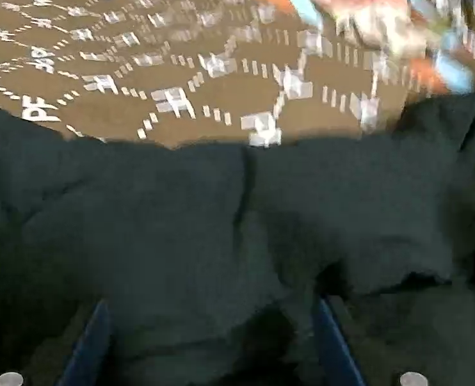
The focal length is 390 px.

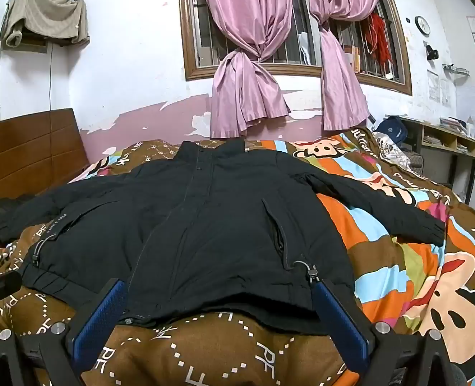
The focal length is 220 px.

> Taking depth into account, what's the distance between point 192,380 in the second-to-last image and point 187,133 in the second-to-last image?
Around 194 mm, point to point.
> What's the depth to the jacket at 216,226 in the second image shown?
That's 291 mm.
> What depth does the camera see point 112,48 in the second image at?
Point 112,48 in the second image sits about 1143 mm away.
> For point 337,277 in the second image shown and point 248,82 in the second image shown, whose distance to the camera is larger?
The farther one is point 248,82 in the second image shown.
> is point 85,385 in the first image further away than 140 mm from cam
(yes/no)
No
